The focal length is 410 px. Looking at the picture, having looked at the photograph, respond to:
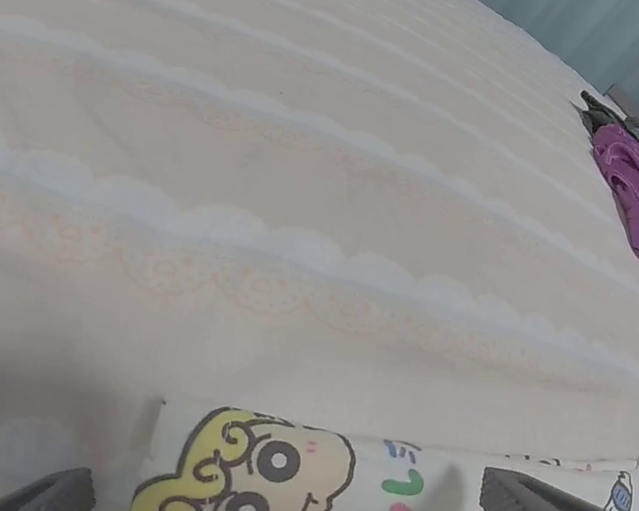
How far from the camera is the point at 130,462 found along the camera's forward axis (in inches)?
3.02

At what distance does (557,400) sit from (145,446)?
0.513ft

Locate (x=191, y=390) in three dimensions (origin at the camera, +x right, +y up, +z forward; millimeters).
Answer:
(-31, -33, 93)

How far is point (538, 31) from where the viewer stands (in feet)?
4.12

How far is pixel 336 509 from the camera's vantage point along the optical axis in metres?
0.09

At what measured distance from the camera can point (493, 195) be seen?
23.0cm

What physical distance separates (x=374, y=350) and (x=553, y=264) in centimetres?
15.1

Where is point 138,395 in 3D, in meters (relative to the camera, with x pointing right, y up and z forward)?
(-0.042, -0.032, 0.086)

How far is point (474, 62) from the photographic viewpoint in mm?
415

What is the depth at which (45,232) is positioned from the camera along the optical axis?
0.323ft

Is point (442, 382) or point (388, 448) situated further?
point (442, 382)

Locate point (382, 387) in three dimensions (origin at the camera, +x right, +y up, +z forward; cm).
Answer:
(1.9, -3.9, 11.8)

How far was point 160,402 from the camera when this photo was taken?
8.8 cm

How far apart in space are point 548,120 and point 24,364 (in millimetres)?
508

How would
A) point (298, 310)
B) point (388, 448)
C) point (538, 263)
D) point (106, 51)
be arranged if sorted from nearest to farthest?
point (388, 448) < point (298, 310) < point (106, 51) < point (538, 263)

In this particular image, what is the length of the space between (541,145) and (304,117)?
265 millimetres

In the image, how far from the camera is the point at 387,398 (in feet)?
0.38

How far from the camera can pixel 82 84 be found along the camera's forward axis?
0.14m

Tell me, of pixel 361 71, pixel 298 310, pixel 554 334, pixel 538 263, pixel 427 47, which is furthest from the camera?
pixel 427 47

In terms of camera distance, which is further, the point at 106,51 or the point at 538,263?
the point at 538,263

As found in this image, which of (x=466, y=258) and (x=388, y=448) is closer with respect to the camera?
(x=388, y=448)

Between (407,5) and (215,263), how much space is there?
1.539ft
